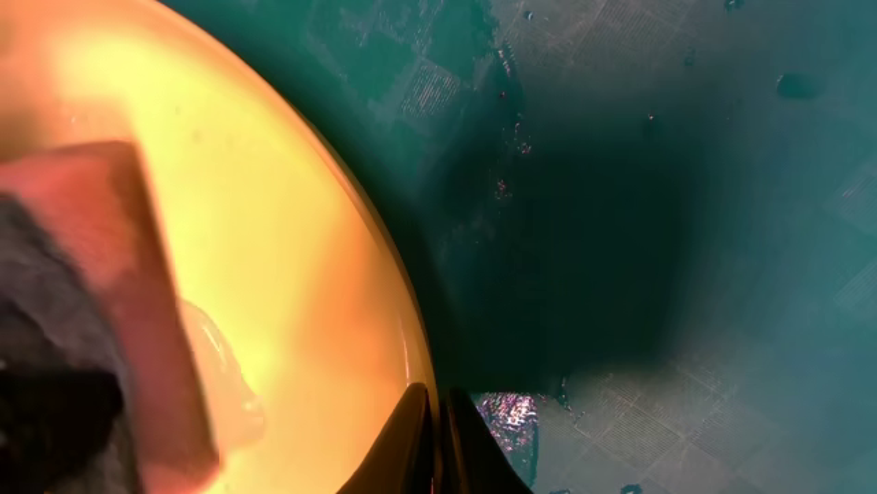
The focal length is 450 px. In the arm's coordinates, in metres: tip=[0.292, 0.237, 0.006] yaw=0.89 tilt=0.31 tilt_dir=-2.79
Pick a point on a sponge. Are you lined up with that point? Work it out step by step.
Sponge: pixel (82, 302)
Spot straight below the gripper: (445, 383)
Gap right in the image: about -0.098 m
Gap up in the image: about 0.012 m
Image right, in the arm's axes = (cos(yaw), sin(yaw)) = (cos(0.89), sin(0.89)) = (0.629, 0.777)
Image up, in the arm's axes = (-sin(yaw), cos(yaw)) = (-0.777, 0.629)
Move = gap right * image right + gap up * image up = -0.098 * (0.629, 0.777) + 0.012 * (-0.777, 0.629) = (-0.071, -0.069) m
New position = tip + move = (0.292, 0.237) + (-0.071, -0.069) = (0.221, 0.168) m
Distance to move = sqrt((-0.071)^2 + (-0.069)^2) = 0.099 m
Lined up (within 0.02 m)? 0.099 >= 0.02, so no
